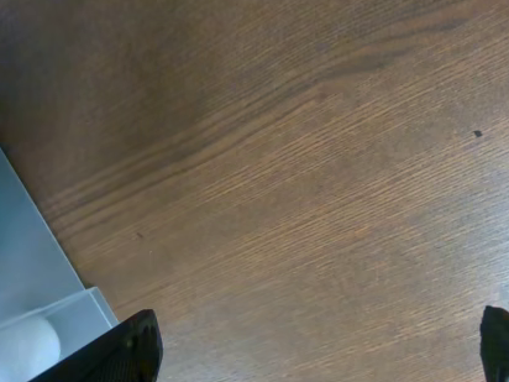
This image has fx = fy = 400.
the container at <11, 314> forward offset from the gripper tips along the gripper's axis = 19.1 centimetres
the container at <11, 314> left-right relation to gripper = Left
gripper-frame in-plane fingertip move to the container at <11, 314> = 26.0 centimetres to the left, 17.2 centimetres down
